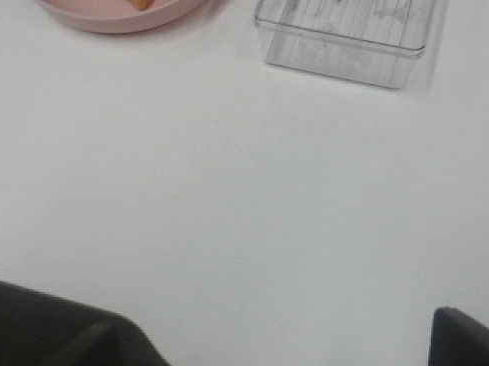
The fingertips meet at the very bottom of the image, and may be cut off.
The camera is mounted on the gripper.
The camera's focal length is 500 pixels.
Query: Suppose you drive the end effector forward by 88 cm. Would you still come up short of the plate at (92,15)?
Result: No
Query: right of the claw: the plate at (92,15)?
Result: No
